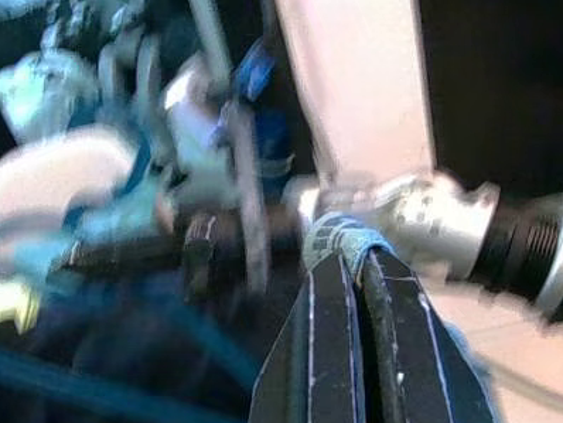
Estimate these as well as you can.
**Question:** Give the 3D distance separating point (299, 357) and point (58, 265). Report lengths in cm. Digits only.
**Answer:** 29.8

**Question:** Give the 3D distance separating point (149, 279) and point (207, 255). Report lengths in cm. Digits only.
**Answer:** 4.0

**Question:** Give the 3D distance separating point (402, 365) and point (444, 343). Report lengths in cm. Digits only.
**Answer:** 0.8

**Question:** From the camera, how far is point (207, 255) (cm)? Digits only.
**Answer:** 34.2

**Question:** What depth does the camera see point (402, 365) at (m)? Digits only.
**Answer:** 0.074

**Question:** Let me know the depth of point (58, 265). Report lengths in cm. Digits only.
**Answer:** 34.4

